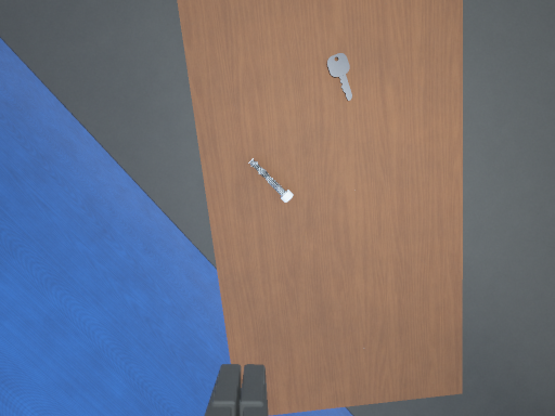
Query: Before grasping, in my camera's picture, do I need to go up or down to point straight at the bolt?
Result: Up.
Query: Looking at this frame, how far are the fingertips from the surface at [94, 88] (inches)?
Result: 12.7 inches.
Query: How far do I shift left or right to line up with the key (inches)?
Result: 3.1 inches to the right.
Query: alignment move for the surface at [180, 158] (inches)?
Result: 3.3 inches to the left / 2.8 inches up.
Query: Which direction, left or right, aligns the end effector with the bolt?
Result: Right.
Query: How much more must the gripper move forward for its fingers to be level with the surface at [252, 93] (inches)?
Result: 9.4 inches.
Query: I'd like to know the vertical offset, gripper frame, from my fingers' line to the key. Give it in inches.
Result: 6.1 inches up.
